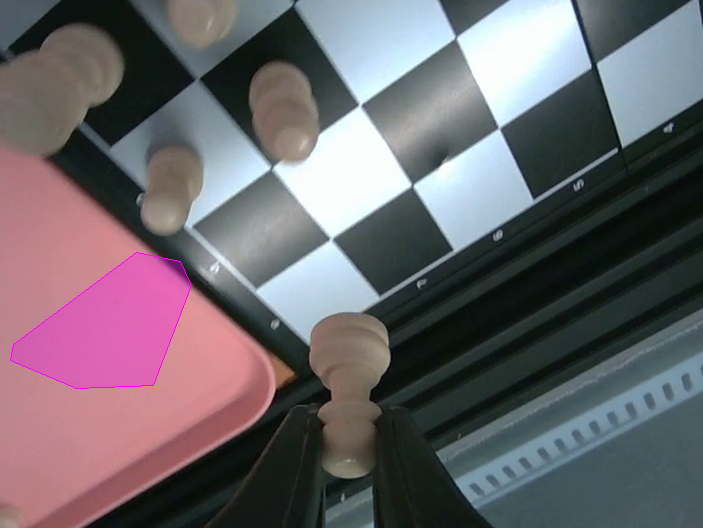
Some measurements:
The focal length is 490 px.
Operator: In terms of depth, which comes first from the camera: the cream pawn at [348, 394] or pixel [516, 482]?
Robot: The cream pawn at [348, 394]
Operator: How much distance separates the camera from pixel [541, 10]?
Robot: 13.4cm
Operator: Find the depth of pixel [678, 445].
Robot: 30.6cm
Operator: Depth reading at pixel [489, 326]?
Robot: 22.9cm
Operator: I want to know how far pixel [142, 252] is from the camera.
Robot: 16.6cm
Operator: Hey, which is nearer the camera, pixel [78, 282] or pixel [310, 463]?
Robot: Pixel [310, 463]
